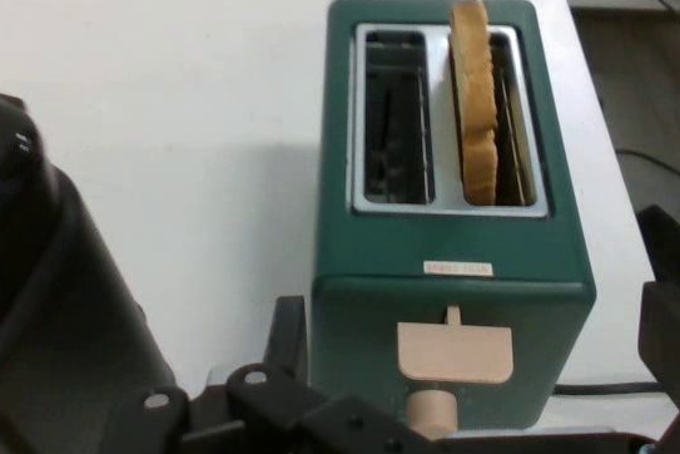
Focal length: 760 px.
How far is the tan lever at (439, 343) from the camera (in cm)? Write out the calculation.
Physical size ~ 4.9 cm
Edges: (398, 342), (512, 346)
Apparent size = sqrt((512 - 398)**2 + (346 - 342)**2) = 114 px
Depth = focal length * physical size / apparent size = 760 * 4.9 / 114 = 32.7 cm
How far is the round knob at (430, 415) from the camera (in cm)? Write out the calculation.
Physical size ~ 2.7 cm
Edges: (406, 415), (457, 415)
Apparent size = 457 - 406 = 51 px
Depth = focal length * physical size / apparent size = 760 * 2.7 / 51 = 40.2 cm
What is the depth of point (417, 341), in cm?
32.6
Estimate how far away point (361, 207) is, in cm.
35.3
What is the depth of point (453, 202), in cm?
35.6
